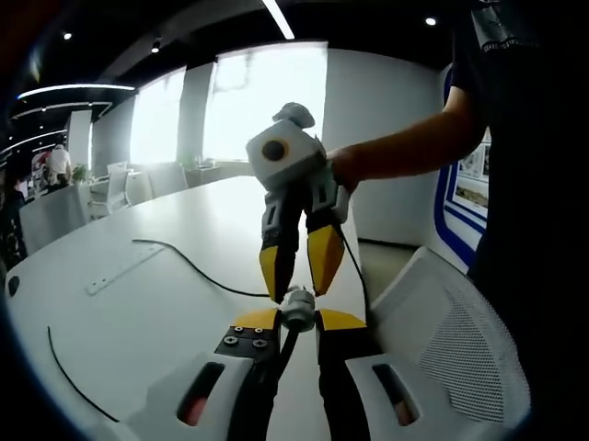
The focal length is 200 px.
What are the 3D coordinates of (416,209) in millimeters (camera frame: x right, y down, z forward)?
(1494, -170, 2125)

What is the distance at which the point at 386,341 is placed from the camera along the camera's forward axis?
27.8 cm

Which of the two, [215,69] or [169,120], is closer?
[215,69]

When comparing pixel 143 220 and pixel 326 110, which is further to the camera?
pixel 326 110

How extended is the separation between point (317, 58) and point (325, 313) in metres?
2.877

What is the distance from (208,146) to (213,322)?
312.1 cm

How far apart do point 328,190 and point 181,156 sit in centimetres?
364.2

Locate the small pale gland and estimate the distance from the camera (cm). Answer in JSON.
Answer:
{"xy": [296, 310], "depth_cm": 10.8}

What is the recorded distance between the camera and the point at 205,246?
0.545 metres

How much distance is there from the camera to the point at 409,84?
1.615 m

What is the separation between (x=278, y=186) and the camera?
0.215 m

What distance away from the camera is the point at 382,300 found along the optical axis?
342 mm

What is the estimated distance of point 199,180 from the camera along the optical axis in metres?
2.349

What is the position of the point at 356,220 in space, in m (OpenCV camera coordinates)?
(0.759, -0.020, 2.430)

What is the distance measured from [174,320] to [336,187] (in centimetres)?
34.8

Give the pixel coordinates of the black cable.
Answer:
(283, 353)

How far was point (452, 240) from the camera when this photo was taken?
4.766 ft

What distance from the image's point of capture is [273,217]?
193mm

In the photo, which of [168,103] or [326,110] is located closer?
[326,110]
